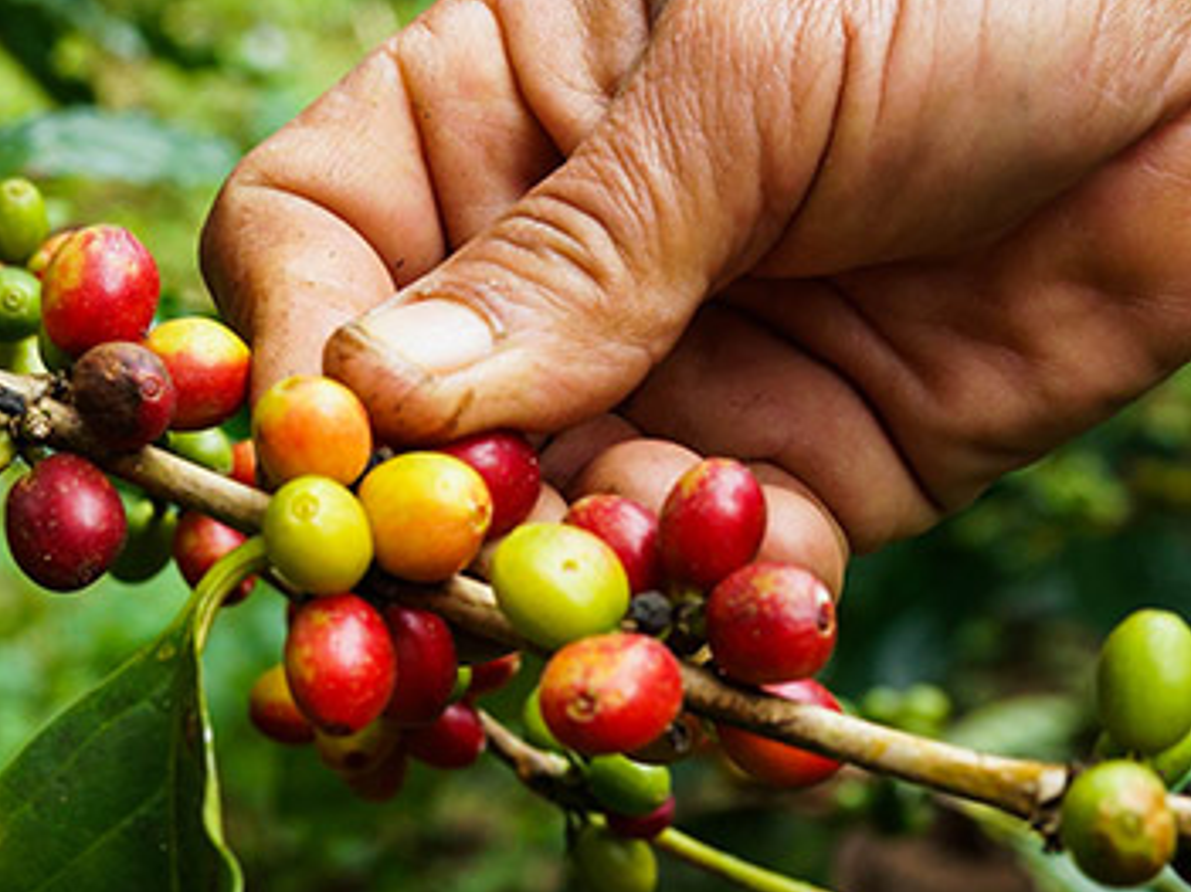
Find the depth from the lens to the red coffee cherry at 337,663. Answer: Roughly 32.9 cm from the viewpoint.
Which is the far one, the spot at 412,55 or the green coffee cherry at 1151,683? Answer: The more distant is the spot at 412,55.
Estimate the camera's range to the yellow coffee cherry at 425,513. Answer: Estimated at 33.5 cm.
